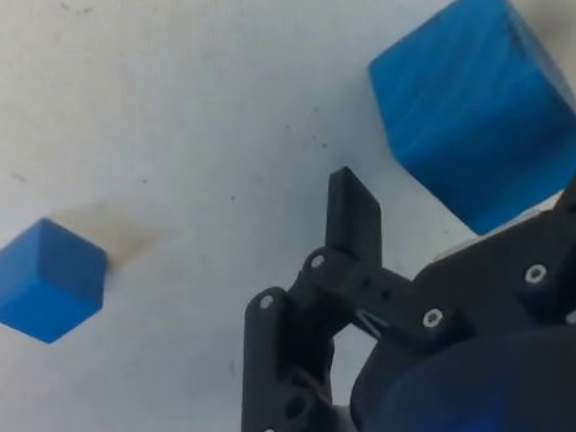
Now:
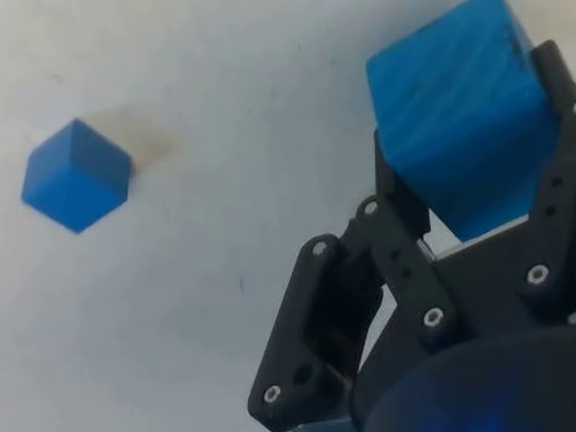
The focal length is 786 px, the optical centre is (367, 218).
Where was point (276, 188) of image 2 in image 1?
[269, 272]
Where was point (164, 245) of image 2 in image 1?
[147, 336]
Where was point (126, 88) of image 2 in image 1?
[98, 184]
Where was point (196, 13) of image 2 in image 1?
[173, 103]
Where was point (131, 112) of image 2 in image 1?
[105, 207]
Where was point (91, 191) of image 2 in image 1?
[64, 300]
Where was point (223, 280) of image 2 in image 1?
[214, 365]
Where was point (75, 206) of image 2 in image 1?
[47, 317]
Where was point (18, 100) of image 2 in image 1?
out of view
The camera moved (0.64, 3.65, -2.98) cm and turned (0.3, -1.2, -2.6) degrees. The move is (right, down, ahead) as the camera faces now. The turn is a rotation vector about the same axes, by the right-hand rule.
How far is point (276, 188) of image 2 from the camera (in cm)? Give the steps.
Match in image 1: (269, 272)
Lens distortion: small
Without the rotation = (269, 272) rotated by (-0.3, 1.2, 2.6) degrees = (283, 272)
Parallax in y = 272 - 188 = 84 px
Pixels from centre = 272 - 218 = 54 px
Depth = (focal length * move down - pixels from centre * move ahead) / parallax = (786 * 3.65 - 54 * (-2.98)) / 84 = (2868.9 - (-160.92)) / 84 = 3029.82 / 84 = 36.1 cm
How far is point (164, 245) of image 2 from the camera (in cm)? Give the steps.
Match in image 1: (147, 336)
Lens distortion: small
Without the rotation = (147, 336) rotated by (-0.3, 1.2, 2.6) degrees = (159, 330)
Parallax in y = 330 - 245 = 85 px
Pixels from centre = 330 - 218 = 112 px
Depth = (focal length * move down - pixels from centre * move ahead) / parallax = (786 * 3.65 - 112 * (-2.98)) / 85 = (2868.9 - (-333.76)) / 85 = 3202.66 / 85 = 37.7 cm
